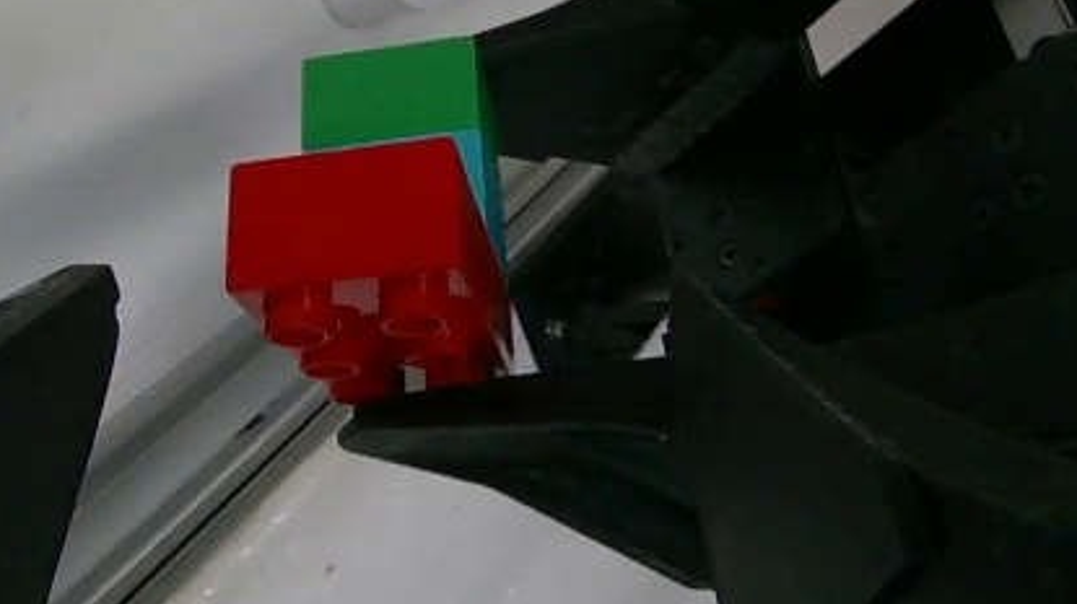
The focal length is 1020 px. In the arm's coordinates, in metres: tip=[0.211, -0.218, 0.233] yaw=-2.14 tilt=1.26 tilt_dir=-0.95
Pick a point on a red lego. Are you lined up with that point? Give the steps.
Red lego: at (364, 265)
Where the gripper would land, going straight down: (383, 296)
Gap right in the picture ≈ -0.015 m
Gap up in the picture ≈ 0.002 m
Picture right, in the arm's axes = (cos(yaw), sin(yaw)) = (cos(-2.14), sin(-2.14)) = (-0.539, -0.842)
Picture up, in the arm's axes = (-sin(yaw), cos(yaw)) = (0.842, -0.539)
Move = gap right × picture right + gap up × picture up = -0.015 × (-0.539, -0.842) + 0.002 × (0.842, -0.539) = (0.010, 0.012) m
Target = tip + move = (0.211, -0.218) + (0.010, 0.012) = (0.221, -0.206) m
Distance to move = √(0.010² + 0.012²) = 0.016 m
Lined up (within 0.02 m)? 0.016 < 0.02, so yes
